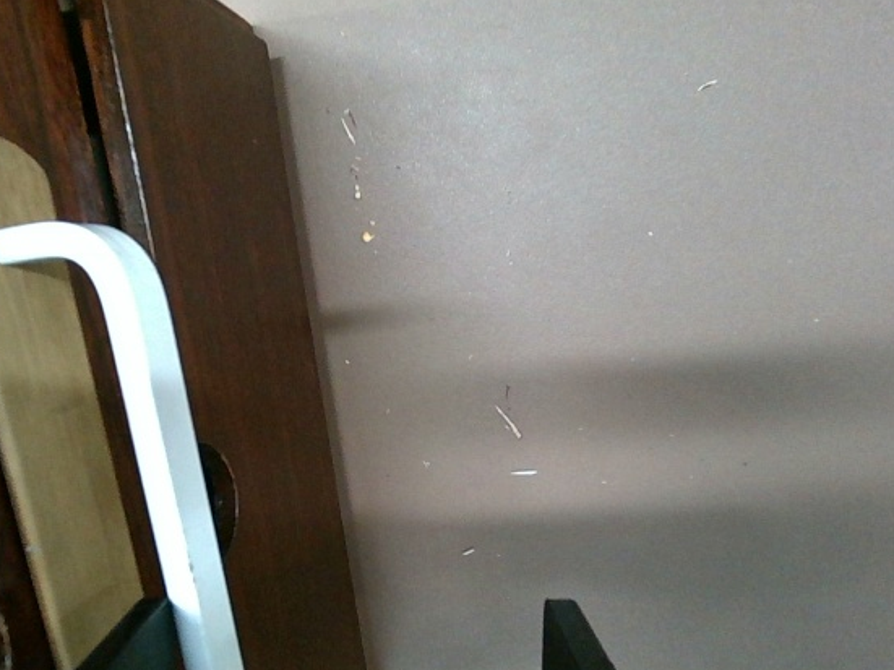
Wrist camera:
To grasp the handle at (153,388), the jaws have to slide left.
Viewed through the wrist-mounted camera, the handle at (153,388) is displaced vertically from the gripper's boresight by 6.2 centimeters up.
